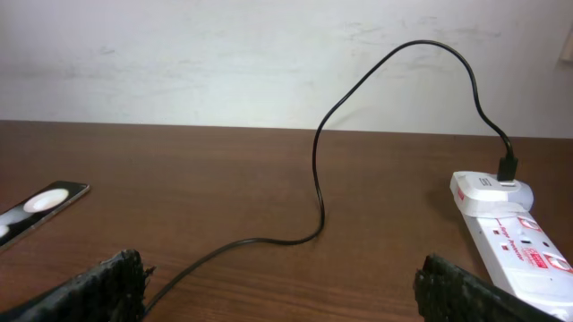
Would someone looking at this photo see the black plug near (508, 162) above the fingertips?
Yes.
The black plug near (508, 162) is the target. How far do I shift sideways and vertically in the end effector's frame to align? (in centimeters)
Go 23.9cm right and 6.0cm down.
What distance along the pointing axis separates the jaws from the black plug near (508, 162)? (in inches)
It's 8.3in.
